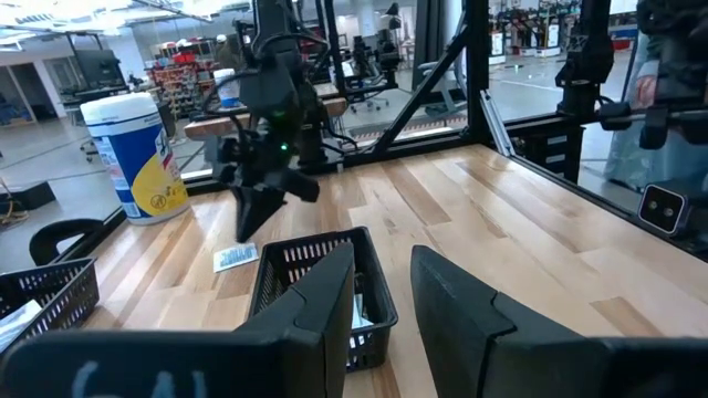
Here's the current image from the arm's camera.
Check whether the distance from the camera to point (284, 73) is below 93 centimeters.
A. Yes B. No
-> A
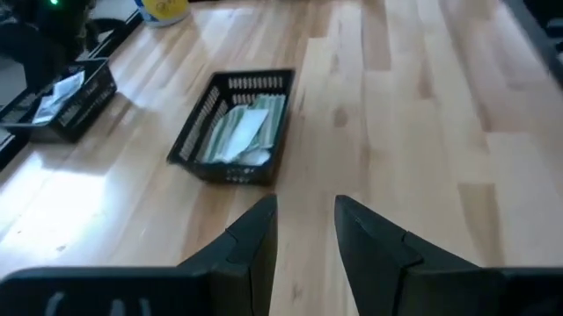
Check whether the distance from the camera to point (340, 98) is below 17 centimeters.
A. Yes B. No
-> B
